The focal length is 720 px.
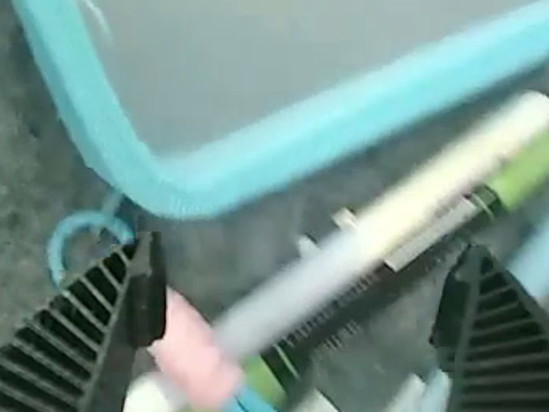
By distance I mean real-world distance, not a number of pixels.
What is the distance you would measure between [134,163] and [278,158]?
3.9 centimetres

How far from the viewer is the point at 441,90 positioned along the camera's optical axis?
0.196 m

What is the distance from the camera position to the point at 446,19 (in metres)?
0.198

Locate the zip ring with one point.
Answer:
[56,248]

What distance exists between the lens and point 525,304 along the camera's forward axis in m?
0.109

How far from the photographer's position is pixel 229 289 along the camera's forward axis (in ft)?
0.624

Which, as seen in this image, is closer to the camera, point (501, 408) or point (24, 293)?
point (501, 408)

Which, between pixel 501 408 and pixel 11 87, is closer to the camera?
pixel 501 408

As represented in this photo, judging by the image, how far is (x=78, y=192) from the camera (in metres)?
0.182

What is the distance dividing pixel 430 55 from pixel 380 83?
16mm

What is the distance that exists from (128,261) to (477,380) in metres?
0.058

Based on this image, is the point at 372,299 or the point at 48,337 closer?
the point at 48,337

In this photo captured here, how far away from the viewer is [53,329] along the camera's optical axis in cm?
10.5

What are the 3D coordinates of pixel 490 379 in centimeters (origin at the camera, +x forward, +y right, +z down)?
(9.7, 2.8, 2.2)

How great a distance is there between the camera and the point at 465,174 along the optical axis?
0.190 metres

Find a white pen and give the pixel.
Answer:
(430, 198)

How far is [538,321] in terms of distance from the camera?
0.106 meters

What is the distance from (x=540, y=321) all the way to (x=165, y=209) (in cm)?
8.7

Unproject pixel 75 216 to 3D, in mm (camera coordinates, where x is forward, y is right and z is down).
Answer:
(182, -51, 3)
